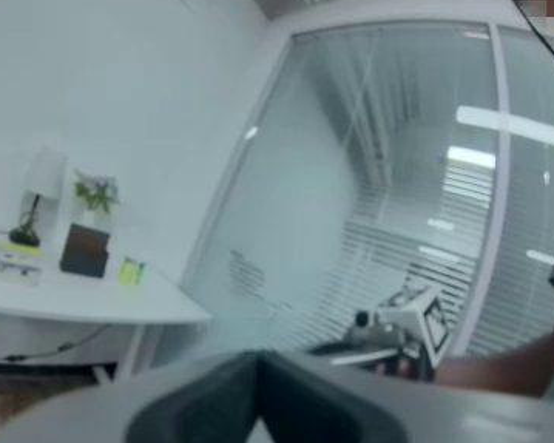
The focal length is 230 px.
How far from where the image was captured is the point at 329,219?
829 mm

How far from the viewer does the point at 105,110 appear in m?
0.82

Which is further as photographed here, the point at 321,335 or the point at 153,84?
the point at 153,84

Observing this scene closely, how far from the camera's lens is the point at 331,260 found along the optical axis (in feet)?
2.55

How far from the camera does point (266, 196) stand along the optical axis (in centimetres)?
100.2

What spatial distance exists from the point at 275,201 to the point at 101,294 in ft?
2.40

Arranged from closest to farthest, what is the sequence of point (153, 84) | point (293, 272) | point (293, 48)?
point (293, 272) → point (153, 84) → point (293, 48)

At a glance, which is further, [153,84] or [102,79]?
[153,84]

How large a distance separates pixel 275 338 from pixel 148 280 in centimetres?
62.9

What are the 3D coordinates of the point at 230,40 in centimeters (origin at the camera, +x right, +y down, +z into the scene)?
(-26.2, -111.5, 122.1)

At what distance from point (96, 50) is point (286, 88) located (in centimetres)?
93.2

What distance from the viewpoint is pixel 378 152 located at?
32.23 inches

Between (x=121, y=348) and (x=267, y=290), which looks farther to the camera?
(x=121, y=348)

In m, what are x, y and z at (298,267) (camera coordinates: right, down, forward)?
(0.079, 0.166, 0.822)

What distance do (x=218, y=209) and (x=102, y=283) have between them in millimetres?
618

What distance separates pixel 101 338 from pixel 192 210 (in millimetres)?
866

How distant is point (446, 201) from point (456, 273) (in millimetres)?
224

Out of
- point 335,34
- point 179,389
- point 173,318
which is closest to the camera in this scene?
point 179,389

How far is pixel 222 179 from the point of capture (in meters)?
1.13

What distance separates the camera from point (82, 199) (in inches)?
32.47

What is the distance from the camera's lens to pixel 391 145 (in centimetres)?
80.0

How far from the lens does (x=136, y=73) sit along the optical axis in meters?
0.88

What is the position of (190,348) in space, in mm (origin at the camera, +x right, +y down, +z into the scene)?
(-389, 579, 927)
